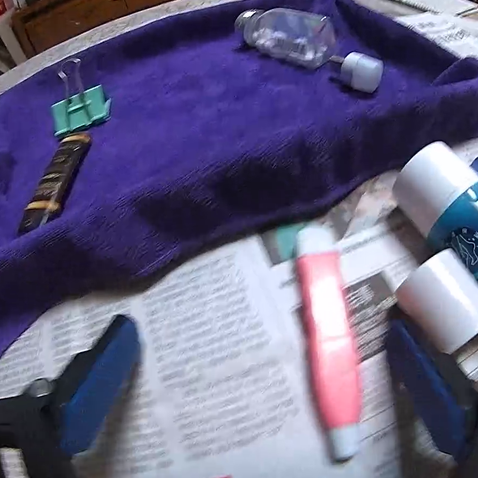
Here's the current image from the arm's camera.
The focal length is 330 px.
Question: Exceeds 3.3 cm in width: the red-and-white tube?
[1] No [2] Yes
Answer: 1

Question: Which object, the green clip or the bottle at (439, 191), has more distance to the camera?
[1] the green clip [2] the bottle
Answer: 1

